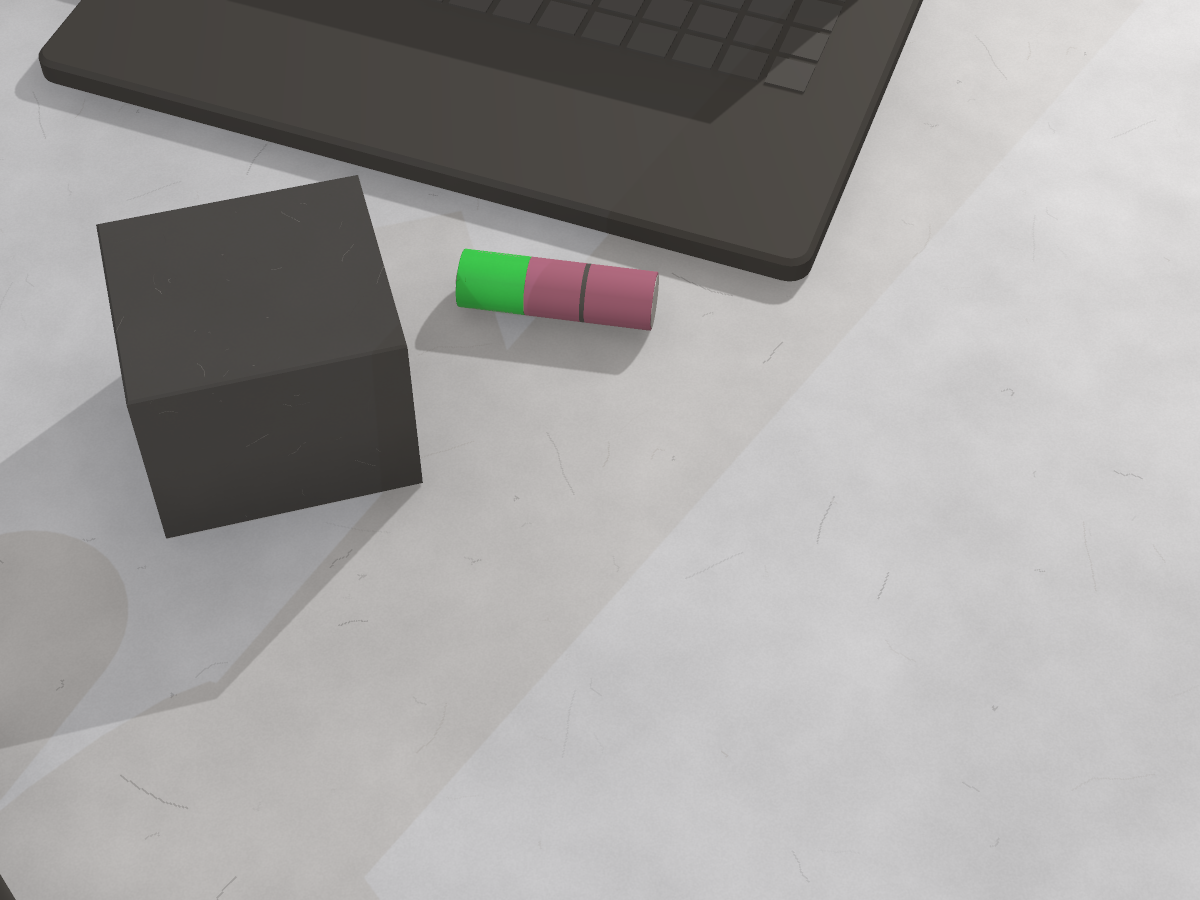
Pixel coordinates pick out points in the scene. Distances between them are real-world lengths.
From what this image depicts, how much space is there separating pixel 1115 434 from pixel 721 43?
22.6cm

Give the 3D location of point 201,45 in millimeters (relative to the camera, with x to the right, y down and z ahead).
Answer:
(-157, -160, 776)

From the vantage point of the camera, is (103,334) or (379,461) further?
(103,334)

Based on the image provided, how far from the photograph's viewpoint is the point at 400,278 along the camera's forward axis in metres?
0.717

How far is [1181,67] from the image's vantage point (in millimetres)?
788

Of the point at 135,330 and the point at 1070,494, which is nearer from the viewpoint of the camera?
the point at 135,330

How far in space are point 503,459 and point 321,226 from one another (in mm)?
100

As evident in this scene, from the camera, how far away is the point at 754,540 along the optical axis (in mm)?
646

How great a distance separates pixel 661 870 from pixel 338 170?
313 mm

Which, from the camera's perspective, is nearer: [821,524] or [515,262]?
[821,524]

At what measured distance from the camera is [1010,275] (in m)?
0.718

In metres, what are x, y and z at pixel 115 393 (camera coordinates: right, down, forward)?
(-0.168, -0.020, 0.683)

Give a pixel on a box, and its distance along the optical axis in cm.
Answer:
[261, 355], 60.0 cm

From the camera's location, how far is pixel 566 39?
77.9 cm

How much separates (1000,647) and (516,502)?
0.164 metres

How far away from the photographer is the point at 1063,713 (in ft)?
1.989

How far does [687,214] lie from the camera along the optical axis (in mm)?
720

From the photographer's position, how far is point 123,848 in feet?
1.895
